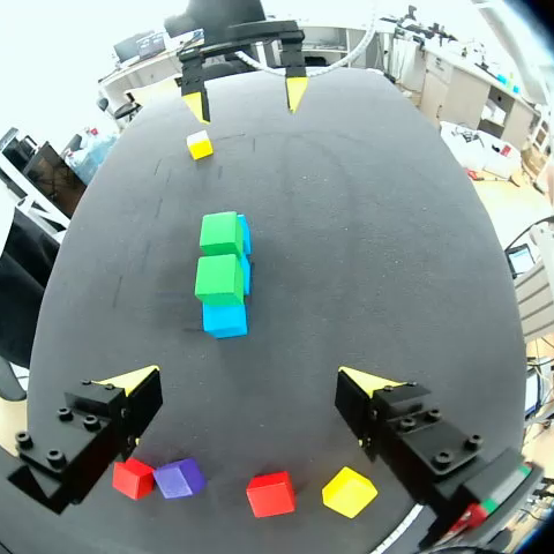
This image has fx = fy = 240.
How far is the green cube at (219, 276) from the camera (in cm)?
17.8
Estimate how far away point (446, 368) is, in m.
0.16
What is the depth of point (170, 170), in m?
0.34
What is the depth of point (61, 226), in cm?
146.1
